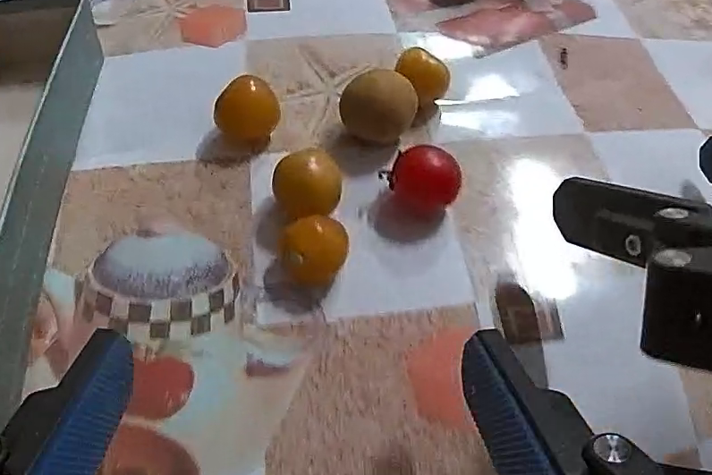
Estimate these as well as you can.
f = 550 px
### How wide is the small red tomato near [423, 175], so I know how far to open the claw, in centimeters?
Probably around 2.2 centimeters.

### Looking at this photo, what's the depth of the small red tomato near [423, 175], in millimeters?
166 millimeters or so.

